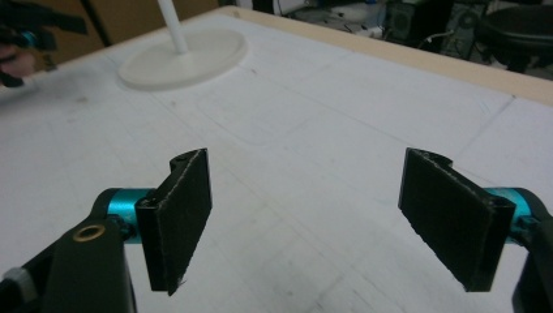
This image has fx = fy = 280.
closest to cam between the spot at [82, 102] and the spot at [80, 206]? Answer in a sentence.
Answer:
The spot at [80, 206] is closer.
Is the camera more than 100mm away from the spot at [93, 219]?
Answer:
no
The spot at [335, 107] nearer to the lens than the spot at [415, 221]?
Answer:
no
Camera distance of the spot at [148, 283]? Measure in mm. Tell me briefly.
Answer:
Roughly 182mm from the viewpoint.
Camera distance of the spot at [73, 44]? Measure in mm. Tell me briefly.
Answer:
Looks like 1611mm.
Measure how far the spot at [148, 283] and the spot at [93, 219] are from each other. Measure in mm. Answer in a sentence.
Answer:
It comes to 138mm.
